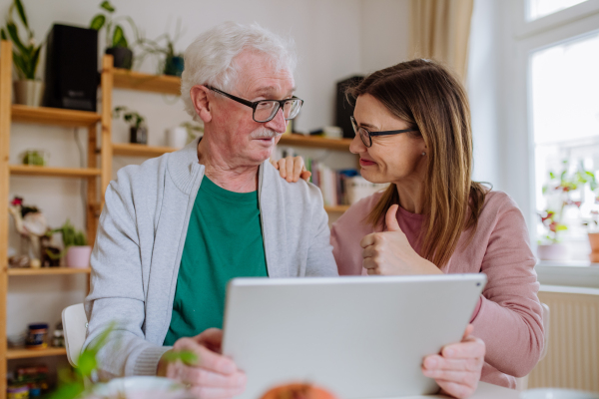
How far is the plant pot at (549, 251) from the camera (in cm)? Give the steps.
Opposite edges: (537, 251), (565, 251)
Real span ≈ 15.8 cm
Span in the image = 565 - 537 = 28 px
Focal length ≈ 490 px
Depth = focal length * real span / span in the image = 490 * 15.8 / 28 = 276.5 cm
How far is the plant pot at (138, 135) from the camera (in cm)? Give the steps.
Opposite edges: (129, 135), (147, 135)
Real span ≈ 11.2 cm
Span in the image = 147 - 129 = 18 px
Depth = focal length * real span / span in the image = 490 * 11.2 / 18 = 304.9 cm
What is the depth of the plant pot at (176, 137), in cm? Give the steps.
Opposite edges: (177, 126), (177, 149)
Real span ≈ 14.6 cm
Span in the image = 149 - 126 = 23 px
Depth = focal length * real span / span in the image = 490 * 14.6 / 23 = 311.0 cm
